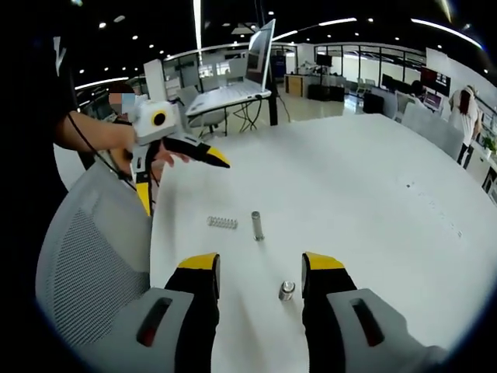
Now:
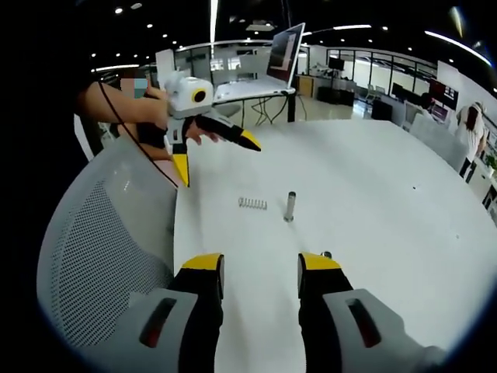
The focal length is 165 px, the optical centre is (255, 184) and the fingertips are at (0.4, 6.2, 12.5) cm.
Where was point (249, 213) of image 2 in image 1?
[219, 232]
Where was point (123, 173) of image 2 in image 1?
[102, 197]
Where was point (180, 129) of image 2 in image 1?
[144, 156]
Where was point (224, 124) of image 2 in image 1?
[190, 144]
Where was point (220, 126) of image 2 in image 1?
[187, 146]
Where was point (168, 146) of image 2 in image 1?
[133, 175]
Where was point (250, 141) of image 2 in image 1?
[217, 159]
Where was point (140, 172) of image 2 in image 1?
[116, 195]
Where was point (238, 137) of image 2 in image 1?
[204, 155]
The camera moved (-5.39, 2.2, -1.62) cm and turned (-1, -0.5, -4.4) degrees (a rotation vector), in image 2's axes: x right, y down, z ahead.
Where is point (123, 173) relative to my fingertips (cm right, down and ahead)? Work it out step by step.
Match in image 1: (102, 197)
Lens distortion: too large to triangulate
Depth by eye ≈ 20.9 cm
Right of the camera ≈ -22.0 cm
Down from the camera ≈ -1.8 cm
Offset = (right, down, depth) − fingertips = (-22.0, -1.8, 20.9) − (0.4, 6.2, 12.5) = (-22.4, -8.0, 8.4) cm
Is that point where the fingertips would close? no
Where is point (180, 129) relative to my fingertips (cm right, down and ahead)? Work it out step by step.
Match in image 1: (144, 156)
Lens distortion: too large to triangulate
Depth by eye ≈ 23.5 cm
Right of the camera ≈ -12.0 cm
Down from the camera ≈ -8.8 cm
Offset = (right, down, depth) − fingertips = (-12.0, -8.8, 23.5) − (0.4, 6.2, 12.5) = (-12.4, -15.0, 11.0) cm
Is that point where the fingertips would close? no
